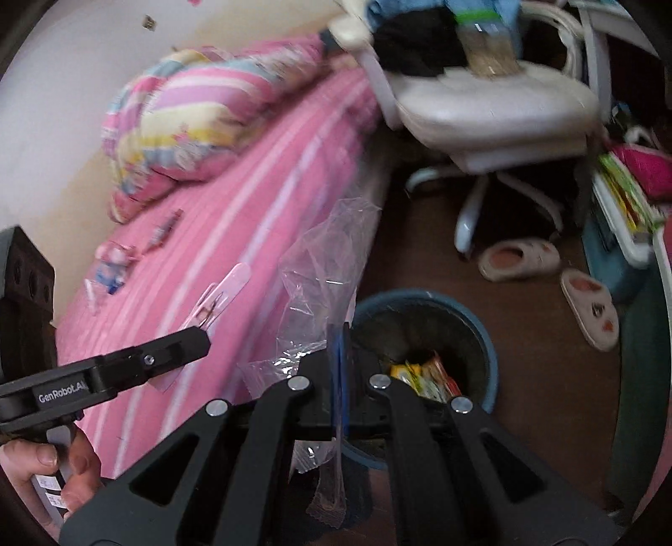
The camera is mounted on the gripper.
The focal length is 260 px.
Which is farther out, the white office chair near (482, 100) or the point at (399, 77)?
The point at (399, 77), I'd say.

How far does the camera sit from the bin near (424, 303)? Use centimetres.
Roughly 39.1 cm.

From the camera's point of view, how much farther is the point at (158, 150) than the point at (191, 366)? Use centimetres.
My estimate is 22.7 cm.

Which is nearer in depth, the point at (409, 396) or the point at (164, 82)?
Closer: the point at (409, 396)

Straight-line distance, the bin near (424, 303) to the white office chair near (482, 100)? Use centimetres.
Somewhere around 39.0 cm.

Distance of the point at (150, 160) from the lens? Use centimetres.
Close to 55.6 cm.

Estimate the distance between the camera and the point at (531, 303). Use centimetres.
54.5 cm, roughly.

